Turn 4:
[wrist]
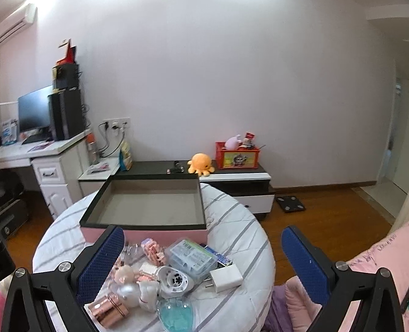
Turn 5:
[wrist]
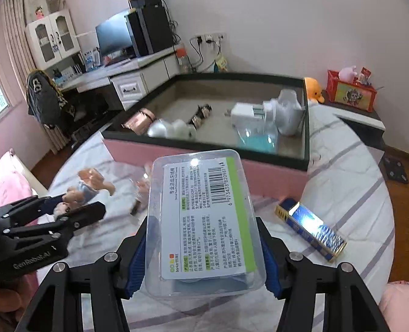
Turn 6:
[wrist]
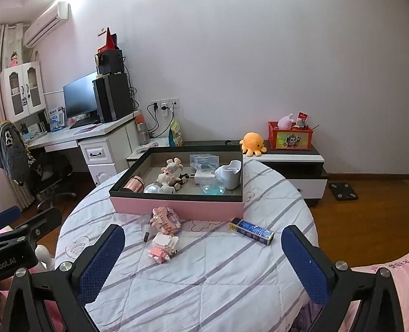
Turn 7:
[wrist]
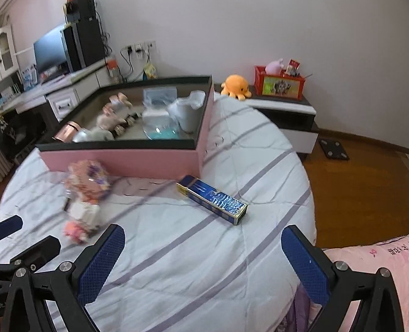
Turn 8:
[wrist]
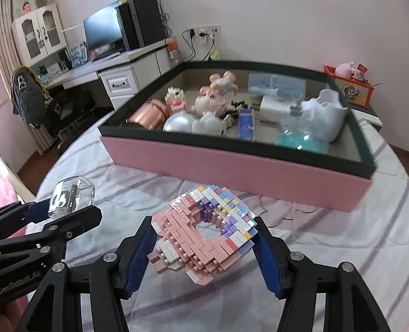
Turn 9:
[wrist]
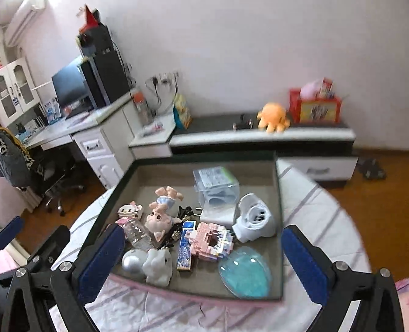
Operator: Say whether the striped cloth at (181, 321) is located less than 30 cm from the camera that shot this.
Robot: Yep
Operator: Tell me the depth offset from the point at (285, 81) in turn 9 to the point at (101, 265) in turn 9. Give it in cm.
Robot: -103.7
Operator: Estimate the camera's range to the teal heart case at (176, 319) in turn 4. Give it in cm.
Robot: 21.4
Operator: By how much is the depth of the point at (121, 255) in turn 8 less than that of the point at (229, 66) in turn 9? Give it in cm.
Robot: 105.6
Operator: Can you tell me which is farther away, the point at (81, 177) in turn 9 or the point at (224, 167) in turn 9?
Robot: point at (81, 177) in turn 9
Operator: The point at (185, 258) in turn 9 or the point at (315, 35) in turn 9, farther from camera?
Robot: point at (315, 35) in turn 9
